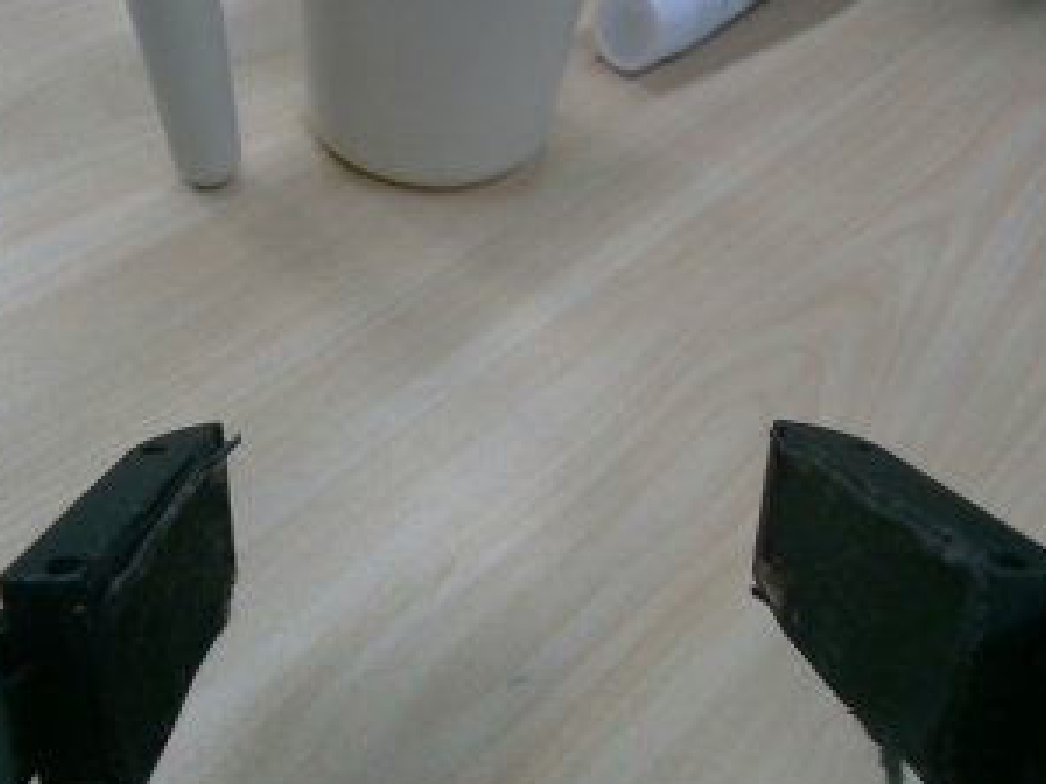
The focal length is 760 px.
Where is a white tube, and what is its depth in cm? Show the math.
Location: (197, 106)
Edge pixels: (154, 92), (227, 81)
Span in the image = sqrt((227 - 154)^2 + (92 - 81)^2) = 74 px
Real span ≈ 1.7 cm
Depth = focal length * real span / span in the image = 760 * 1.7 / 74 = 17.5 cm
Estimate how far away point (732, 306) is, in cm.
19.0
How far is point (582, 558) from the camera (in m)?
0.146
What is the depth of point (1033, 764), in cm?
6.6
